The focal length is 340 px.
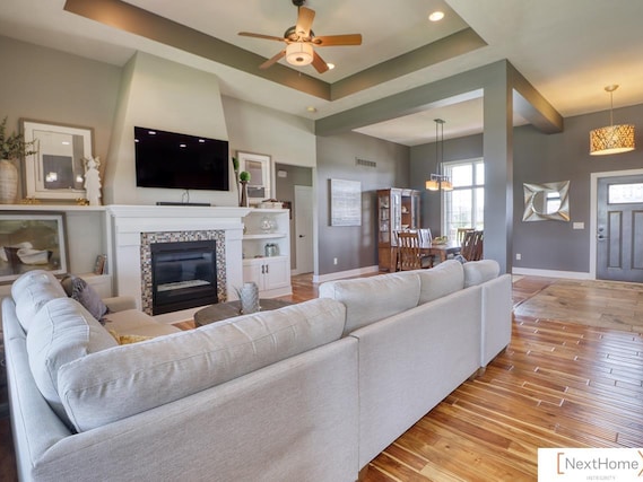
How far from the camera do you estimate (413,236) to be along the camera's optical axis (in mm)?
6424

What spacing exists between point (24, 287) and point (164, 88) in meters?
2.78

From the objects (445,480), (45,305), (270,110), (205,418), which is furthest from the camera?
(270,110)

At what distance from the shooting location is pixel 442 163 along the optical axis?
8.26 m

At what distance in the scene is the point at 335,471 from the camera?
1.35m

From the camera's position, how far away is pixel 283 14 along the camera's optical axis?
3.43 meters

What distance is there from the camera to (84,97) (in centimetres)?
367

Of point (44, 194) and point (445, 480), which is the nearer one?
point (445, 480)

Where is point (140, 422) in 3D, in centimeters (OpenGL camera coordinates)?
(-44, -44, -82)

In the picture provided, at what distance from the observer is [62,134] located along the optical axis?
11.5 feet

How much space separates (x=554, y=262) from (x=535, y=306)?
9.47 feet

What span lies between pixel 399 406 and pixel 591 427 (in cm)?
115

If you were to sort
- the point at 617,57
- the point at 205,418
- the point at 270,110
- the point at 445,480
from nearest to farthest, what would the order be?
1. the point at 205,418
2. the point at 445,480
3. the point at 617,57
4. the point at 270,110

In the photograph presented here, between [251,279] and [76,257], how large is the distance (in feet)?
7.07

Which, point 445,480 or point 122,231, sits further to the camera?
point 122,231

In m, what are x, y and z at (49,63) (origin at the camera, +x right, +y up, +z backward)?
(-2.83, 1.84, -3.44)

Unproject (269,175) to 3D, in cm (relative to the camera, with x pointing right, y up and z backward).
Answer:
(-84, 105, -550)

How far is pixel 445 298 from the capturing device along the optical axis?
2147 millimetres

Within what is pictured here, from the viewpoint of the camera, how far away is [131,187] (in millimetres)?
3654

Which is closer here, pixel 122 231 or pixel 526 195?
pixel 122 231

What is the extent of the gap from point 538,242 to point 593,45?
412cm

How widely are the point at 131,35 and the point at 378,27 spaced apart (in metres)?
2.51

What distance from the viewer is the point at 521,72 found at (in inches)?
171
